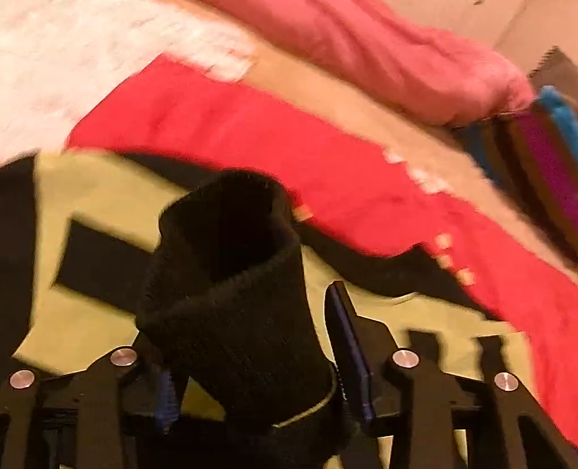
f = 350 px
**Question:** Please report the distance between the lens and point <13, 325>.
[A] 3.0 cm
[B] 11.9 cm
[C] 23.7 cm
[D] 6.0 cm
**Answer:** [B] 11.9 cm

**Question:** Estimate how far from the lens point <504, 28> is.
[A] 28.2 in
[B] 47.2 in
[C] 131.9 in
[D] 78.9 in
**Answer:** [D] 78.9 in

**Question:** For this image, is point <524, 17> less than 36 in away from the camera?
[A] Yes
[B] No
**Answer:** [B] No

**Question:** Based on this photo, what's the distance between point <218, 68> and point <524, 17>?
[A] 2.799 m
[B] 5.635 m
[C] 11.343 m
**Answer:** [A] 2.799 m

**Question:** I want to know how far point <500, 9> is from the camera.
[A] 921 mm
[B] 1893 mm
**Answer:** [B] 1893 mm

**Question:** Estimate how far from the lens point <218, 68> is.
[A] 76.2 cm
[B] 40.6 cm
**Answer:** [B] 40.6 cm

